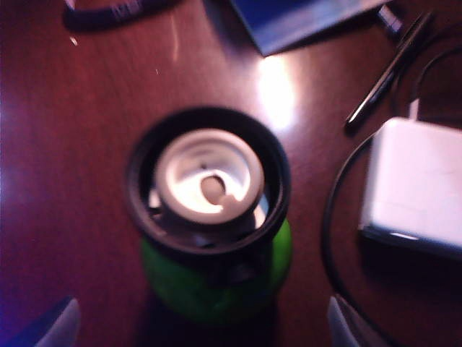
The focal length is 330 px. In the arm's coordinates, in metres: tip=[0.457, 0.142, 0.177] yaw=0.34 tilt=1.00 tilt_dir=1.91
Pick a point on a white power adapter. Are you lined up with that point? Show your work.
White power adapter: at (413, 195)
Going straight down, the gripper lands at: (214, 311)
Offset right in the picture ~ 0.117 m
Offset up in the picture ~ 0.070 m
Picture right, in the arm's axes = (cos(yaw), sin(yaw)) = (cos(0.34), sin(0.34)) = (0.943, 0.333)
Picture up, in the arm's axes = (-sin(yaw), cos(yaw)) = (-0.333, 0.943)
Move = offset right * picture right + offset up * picture up = 0.117 * (0.943, 0.333) + 0.070 * (-0.333, 0.943) = (0.087, 0.105) m
Target = tip + move = (0.457, 0.142) + (0.087, 0.105) = (0.544, 0.247) m
Distance to move = sqrt(0.087**2 + 0.105**2) = 0.136 m
Lined up (within 0.02 m)? 0.136 >= 0.02, so no
